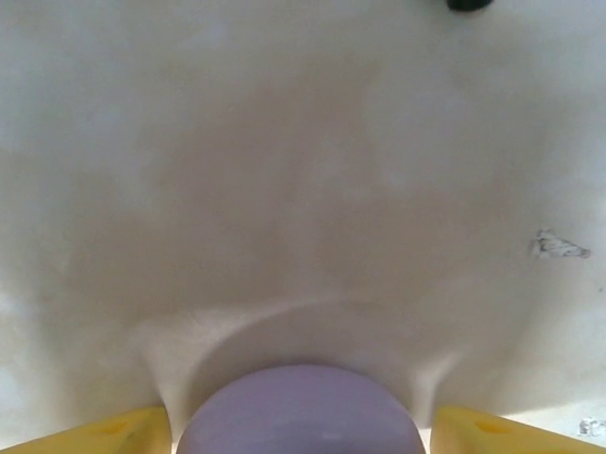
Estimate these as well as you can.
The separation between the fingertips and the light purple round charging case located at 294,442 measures 2 cm.
